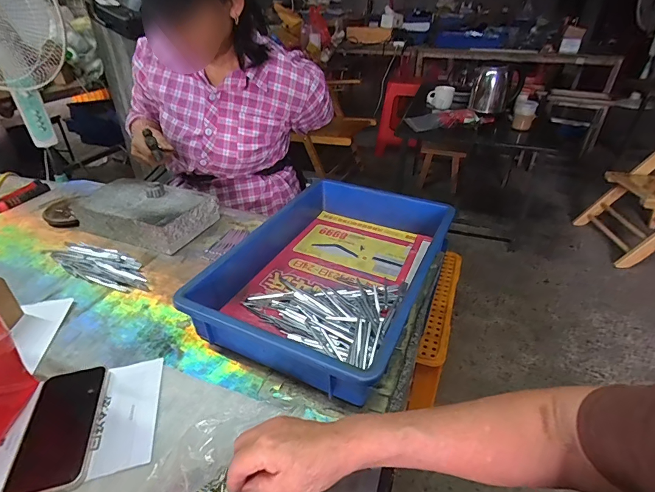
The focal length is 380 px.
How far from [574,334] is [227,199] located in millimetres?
1110

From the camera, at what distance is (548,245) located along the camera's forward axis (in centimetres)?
155.3

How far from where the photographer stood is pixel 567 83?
68.30 inches

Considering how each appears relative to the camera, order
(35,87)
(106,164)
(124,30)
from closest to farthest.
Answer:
1. (124,30)
2. (35,87)
3. (106,164)

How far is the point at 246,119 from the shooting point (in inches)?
31.64

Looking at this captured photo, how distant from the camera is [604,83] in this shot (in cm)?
162.6

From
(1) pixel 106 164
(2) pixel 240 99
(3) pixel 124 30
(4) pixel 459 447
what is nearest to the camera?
(4) pixel 459 447

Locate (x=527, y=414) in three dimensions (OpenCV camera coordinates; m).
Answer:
(0.166, 0.140, 0.318)

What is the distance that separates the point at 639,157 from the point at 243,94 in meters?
2.27

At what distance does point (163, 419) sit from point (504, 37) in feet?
6.83

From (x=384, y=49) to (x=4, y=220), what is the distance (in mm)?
2147

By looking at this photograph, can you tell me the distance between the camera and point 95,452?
1.323 ft

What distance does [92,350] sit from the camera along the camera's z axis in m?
0.52

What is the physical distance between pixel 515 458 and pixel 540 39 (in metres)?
2.05

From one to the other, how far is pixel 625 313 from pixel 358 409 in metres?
1.19

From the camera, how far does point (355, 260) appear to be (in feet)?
2.23

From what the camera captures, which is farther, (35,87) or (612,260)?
(612,260)

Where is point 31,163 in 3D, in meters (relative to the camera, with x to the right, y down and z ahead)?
(-1.317, -0.368, 1.703)

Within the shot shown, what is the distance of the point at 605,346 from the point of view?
113.3cm

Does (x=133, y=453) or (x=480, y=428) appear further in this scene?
(x=133, y=453)

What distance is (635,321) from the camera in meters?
1.19

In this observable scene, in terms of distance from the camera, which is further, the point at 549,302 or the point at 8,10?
the point at 549,302

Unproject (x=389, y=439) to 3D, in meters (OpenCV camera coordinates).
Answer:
(0.053, 0.164, 0.324)
